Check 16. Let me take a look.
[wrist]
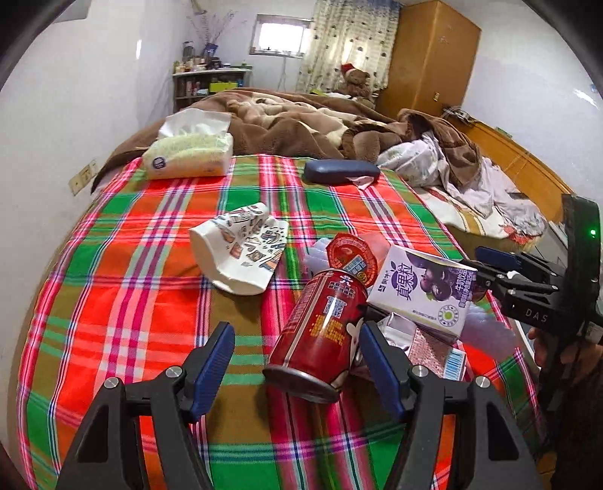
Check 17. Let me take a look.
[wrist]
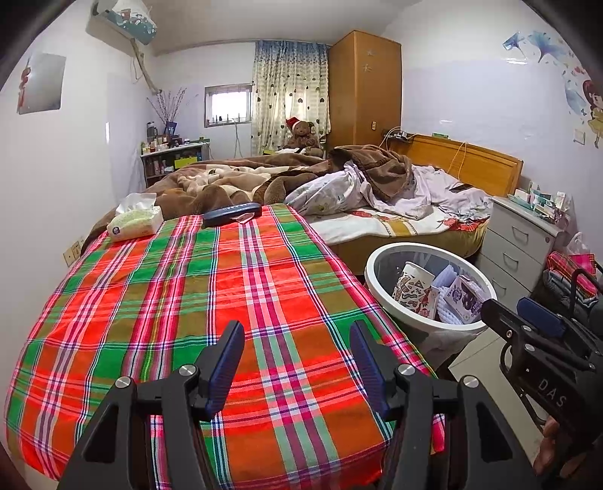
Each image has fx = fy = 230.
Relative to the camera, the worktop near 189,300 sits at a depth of 29.0 centimetres.
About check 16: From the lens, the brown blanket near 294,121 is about 52.5 centimetres away.
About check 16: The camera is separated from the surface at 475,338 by 15.0 centimetres.
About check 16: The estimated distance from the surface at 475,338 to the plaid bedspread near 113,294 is 32.5 centimetres.
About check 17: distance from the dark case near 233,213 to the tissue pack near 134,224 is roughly 25.0 centimetres
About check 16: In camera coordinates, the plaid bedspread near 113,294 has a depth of 16.3 centimetres.
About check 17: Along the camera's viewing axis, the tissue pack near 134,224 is 44.7 centimetres out.
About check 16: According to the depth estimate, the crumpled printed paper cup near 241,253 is 20.3 centimetres from the camera.
